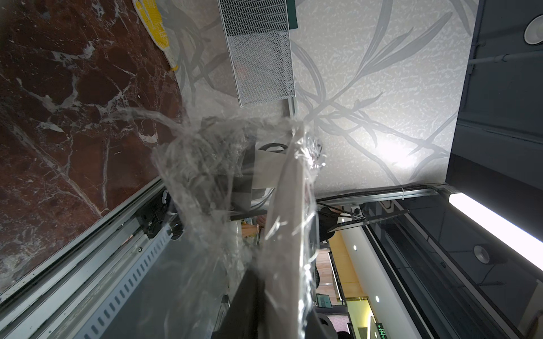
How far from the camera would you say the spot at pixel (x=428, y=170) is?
I'd say 75.6 cm.
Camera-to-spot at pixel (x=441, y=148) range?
The depth is 72.2 cm.
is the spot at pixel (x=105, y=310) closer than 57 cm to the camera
Yes
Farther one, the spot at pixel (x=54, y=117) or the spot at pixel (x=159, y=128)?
The spot at pixel (x=159, y=128) is more distant.
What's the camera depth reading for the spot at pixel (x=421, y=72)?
About 63.5 cm from the camera.
